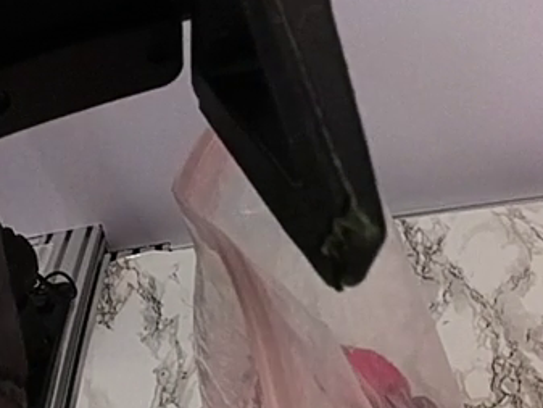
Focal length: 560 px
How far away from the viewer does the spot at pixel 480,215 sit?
62.1 centimeters

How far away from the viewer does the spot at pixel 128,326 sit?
54.5 centimeters

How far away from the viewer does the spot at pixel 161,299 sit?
57.4 centimeters

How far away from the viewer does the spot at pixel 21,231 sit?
72.2 centimeters

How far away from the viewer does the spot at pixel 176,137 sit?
66.0 centimeters

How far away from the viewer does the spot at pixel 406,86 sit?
63.0 centimeters

